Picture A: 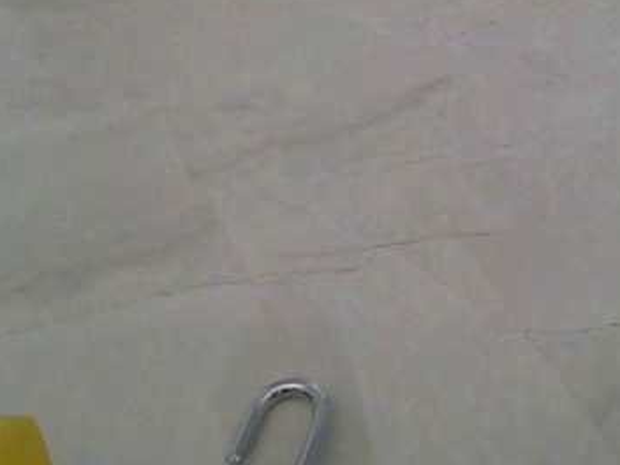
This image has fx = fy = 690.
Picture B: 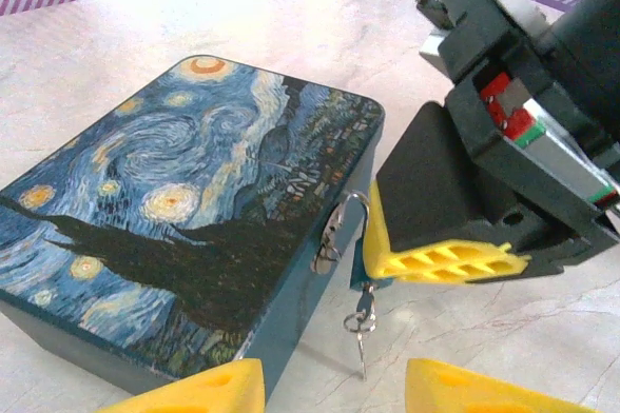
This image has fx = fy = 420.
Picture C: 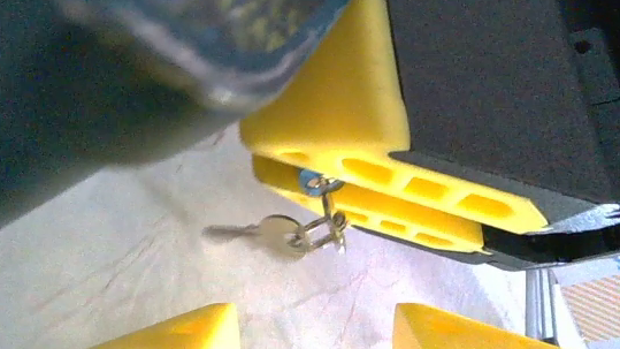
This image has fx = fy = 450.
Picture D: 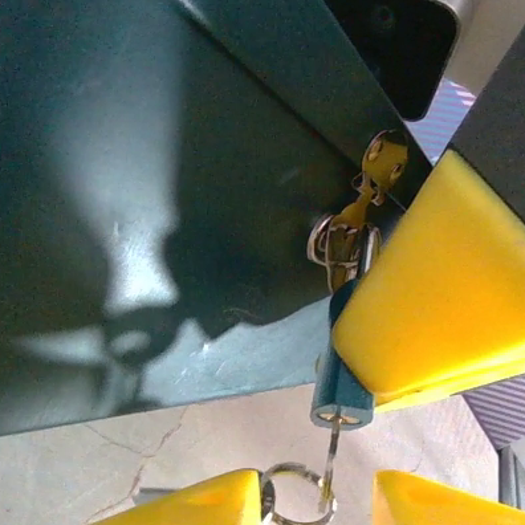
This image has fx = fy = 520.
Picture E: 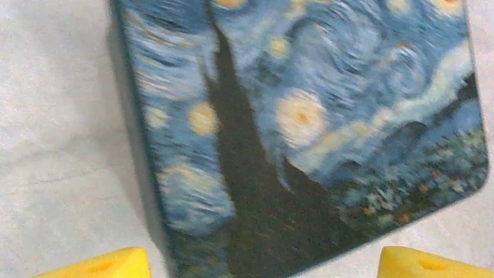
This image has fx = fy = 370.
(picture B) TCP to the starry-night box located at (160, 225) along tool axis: 8 cm
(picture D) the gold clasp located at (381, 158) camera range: 10 cm
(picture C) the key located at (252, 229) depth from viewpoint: 14 cm
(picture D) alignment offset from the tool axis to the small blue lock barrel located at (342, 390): 0 cm right / 2 cm up
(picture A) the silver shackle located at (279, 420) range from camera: 17 cm
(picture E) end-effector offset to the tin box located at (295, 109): 1 cm right / 2 cm up / 6 cm forward
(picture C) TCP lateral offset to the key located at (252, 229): 2 cm left
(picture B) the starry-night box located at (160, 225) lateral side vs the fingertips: left
